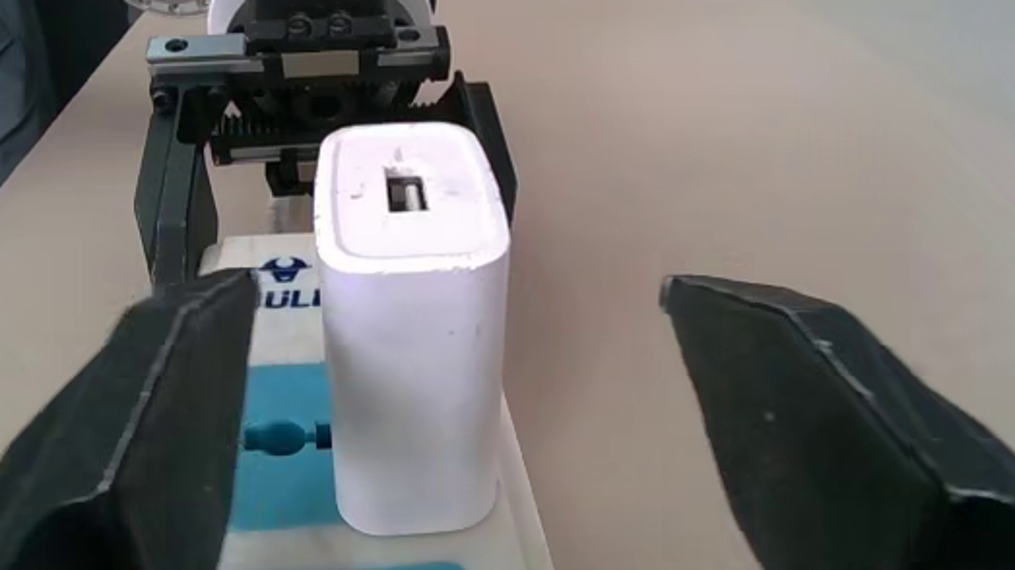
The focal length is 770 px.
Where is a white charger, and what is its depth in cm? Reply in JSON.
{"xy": [410, 221], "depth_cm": 10.3}
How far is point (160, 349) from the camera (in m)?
0.07
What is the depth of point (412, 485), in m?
0.11
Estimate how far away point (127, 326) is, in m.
0.07
